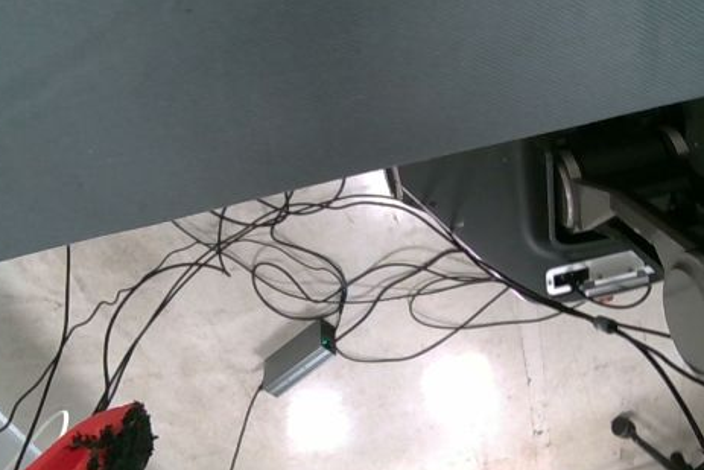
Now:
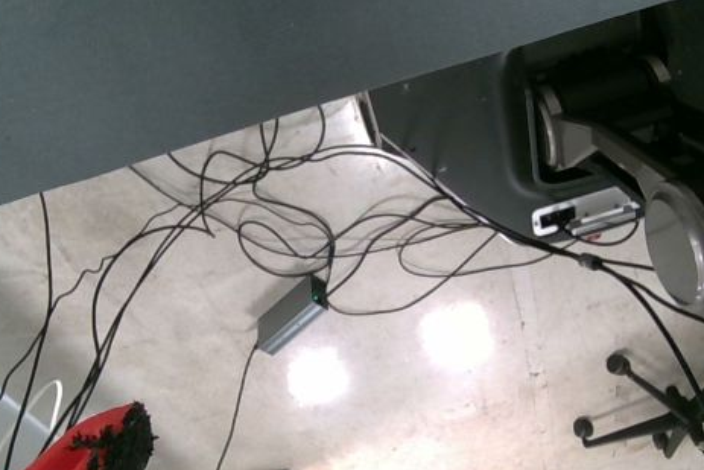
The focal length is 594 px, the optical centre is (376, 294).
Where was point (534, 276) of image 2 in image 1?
[543, 333]
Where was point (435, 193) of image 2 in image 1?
[450, 246]
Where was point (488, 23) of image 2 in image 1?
[544, 105]
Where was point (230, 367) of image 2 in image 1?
[233, 406]
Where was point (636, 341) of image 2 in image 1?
[642, 404]
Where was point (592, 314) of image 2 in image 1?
[599, 374]
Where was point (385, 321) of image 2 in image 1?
[391, 370]
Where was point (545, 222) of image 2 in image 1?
[558, 282]
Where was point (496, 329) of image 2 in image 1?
[502, 384]
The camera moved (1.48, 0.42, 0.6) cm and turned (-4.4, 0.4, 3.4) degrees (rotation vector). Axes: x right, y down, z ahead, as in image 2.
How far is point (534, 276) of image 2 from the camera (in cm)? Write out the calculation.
In image 1: (543, 333)
Lens distortion: small
With the camera's turn undone = (543, 333) rotated by (4.4, -0.4, -3.4) degrees = (539, 278)
Parallax in x = 539 − 534 = 5 px, too small to triangulate
Depth ≈ 153.4 cm
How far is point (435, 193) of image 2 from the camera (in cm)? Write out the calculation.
In image 1: (450, 246)
Lens distortion: small
With the camera's turn undone = (450, 246) rotated by (4.4, -0.4, -3.4) degrees = (442, 196)
Parallax in x = 442 − 435 = 7 px, too small to triangulate
Depth ≈ 130.8 cm
